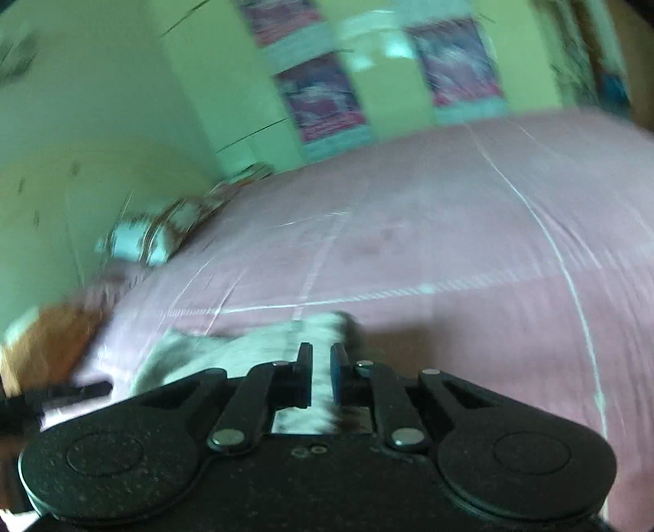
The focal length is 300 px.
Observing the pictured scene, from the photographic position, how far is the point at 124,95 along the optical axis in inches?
42.67

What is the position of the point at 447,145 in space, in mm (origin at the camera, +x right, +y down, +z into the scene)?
(326, -355, 695)

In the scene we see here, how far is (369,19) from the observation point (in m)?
1.064

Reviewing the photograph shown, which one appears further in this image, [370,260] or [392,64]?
[392,64]

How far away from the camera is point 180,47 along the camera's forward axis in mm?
1288

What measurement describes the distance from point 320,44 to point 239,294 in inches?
56.06

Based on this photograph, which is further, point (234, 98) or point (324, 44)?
point (234, 98)

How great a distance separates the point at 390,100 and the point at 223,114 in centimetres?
97.1

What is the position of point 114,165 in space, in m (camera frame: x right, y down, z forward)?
(-0.929, -0.508, 1.049)

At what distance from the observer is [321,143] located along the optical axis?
1.561 meters

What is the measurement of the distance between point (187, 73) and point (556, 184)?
6.339 ft

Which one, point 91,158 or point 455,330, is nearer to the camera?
point 455,330

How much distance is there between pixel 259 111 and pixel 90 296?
133.8cm

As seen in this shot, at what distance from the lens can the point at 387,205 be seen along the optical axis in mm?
516

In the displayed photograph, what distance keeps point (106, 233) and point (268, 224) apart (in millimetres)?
829

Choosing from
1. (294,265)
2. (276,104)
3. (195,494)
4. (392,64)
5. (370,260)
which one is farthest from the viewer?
(276,104)

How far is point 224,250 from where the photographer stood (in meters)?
0.667

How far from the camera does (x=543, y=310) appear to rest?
0.221m

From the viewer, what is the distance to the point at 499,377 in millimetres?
198

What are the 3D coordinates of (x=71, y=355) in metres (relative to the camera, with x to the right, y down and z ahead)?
(-0.564, 0.168, 0.492)

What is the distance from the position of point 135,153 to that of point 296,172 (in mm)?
830

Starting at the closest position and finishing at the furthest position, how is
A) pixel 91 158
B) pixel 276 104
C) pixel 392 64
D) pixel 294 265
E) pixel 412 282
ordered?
1. pixel 412 282
2. pixel 294 265
3. pixel 91 158
4. pixel 392 64
5. pixel 276 104

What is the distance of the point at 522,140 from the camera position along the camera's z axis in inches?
21.54
